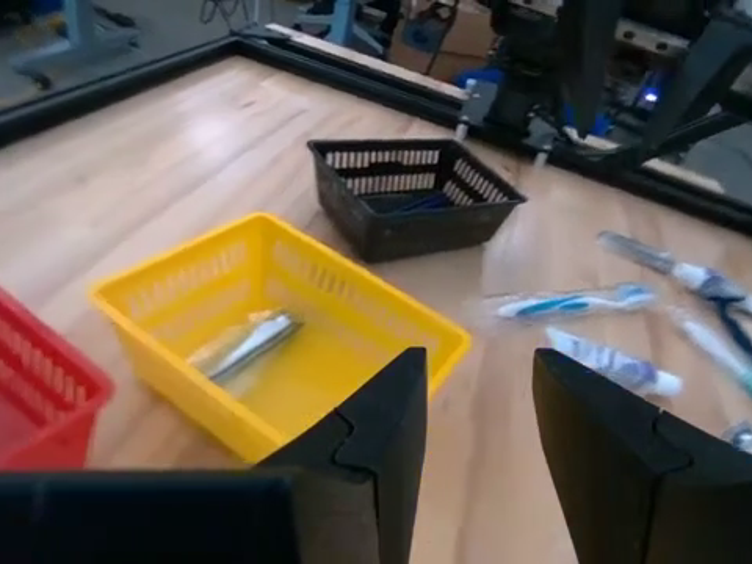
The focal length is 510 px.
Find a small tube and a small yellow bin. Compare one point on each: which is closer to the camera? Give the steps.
Small tube: pixel (632, 373), depth: about 34.8 cm
Small yellow bin: pixel (253, 267), depth: about 31.2 cm
Depths: 31.2 < 34.8
Closer: small yellow bin
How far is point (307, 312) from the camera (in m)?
0.313
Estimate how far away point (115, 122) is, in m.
0.442
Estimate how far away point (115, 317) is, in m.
0.220
